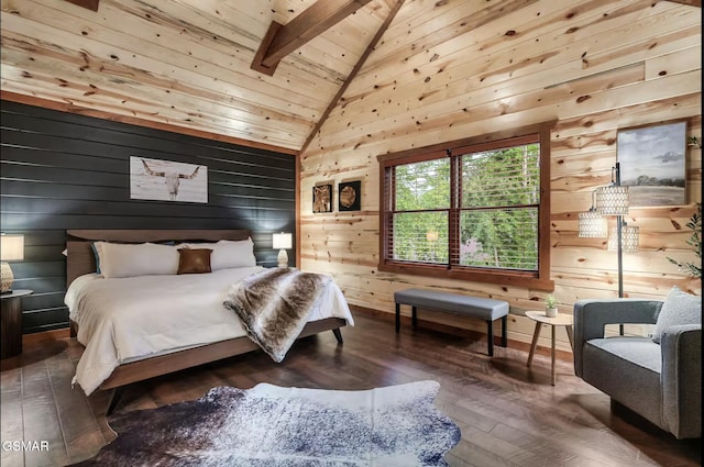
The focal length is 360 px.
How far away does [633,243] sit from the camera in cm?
257

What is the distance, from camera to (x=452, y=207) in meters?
3.86

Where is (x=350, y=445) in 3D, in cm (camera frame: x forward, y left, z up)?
(183, 1, -107)

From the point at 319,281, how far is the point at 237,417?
138 centimetres

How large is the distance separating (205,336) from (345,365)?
3.57 feet

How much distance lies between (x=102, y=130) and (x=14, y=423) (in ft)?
13.4

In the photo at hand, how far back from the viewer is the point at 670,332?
5.78 ft

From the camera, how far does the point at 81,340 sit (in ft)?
8.17

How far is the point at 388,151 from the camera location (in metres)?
4.42

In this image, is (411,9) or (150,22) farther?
(411,9)

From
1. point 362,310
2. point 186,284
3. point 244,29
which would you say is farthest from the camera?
point 362,310

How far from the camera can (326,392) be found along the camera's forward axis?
7.88 ft

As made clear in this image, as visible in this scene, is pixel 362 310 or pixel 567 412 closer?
pixel 567 412

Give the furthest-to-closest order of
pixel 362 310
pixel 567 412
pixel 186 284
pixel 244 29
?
pixel 362 310 > pixel 244 29 > pixel 186 284 > pixel 567 412

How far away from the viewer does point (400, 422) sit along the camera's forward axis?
2.03 metres

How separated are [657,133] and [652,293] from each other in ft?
3.79

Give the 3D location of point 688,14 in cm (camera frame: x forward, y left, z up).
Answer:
(246, -228, 149)

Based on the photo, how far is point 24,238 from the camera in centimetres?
348

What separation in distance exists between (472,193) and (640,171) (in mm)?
1395

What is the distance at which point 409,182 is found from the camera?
4336mm

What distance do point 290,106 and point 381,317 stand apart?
3.02m

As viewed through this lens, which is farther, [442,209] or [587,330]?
[442,209]

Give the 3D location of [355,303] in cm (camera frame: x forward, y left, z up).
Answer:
(484, -5, -94)
